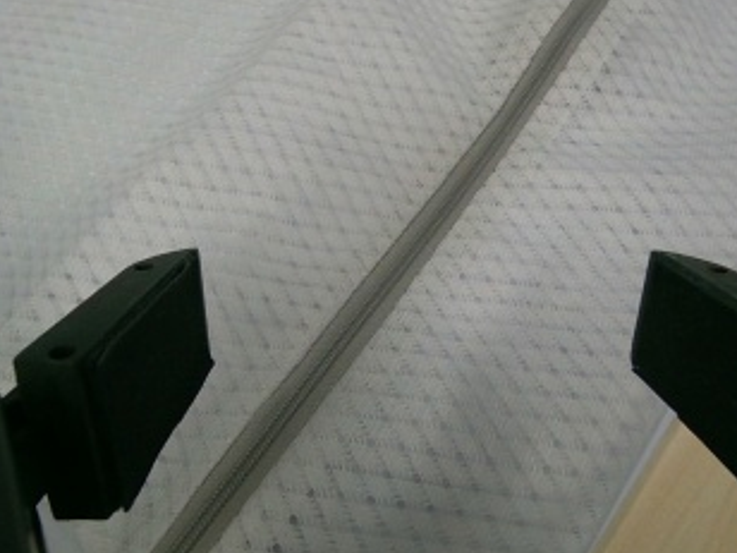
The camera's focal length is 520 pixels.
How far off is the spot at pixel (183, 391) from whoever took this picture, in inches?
3.5
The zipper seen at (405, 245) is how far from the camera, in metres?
0.157
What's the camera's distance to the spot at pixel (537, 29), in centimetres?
18.1
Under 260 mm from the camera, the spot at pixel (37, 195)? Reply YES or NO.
YES.
